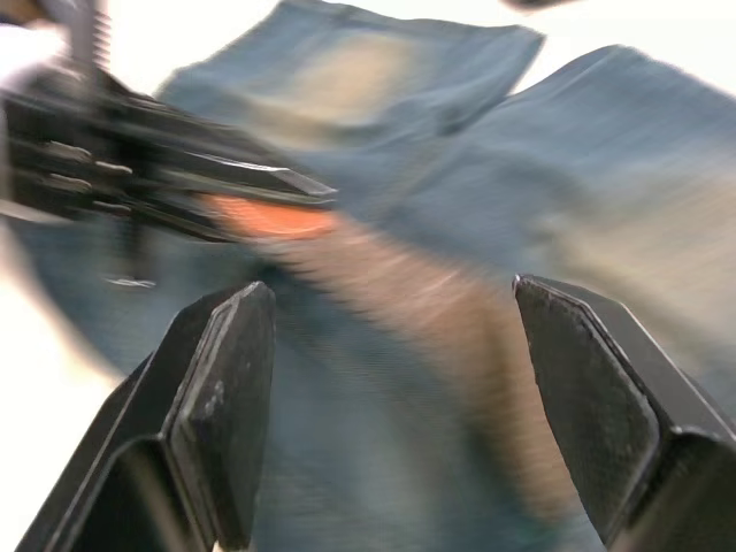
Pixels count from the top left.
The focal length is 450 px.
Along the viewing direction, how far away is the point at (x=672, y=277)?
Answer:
Looks like 0.20 m.
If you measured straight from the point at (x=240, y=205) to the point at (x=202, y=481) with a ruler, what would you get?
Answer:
Somewhere around 0.11 m.
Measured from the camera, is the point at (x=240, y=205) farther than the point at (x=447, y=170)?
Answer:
No
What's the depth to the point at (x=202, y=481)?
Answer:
0.06 m or so.
